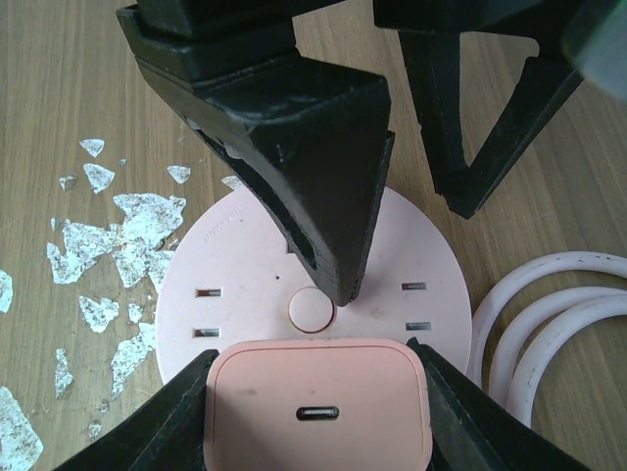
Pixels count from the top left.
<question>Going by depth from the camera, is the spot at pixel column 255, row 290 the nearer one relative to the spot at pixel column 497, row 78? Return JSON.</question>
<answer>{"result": true}</answer>
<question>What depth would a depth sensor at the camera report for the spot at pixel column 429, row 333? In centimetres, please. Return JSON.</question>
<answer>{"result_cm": 11.9}</answer>
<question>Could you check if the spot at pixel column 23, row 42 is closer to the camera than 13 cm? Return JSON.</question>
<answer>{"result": false}</answer>
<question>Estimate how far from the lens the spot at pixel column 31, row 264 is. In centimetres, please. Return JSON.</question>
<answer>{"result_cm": 16.5}</answer>
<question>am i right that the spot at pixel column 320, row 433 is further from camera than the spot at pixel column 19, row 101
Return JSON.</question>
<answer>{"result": false}</answer>
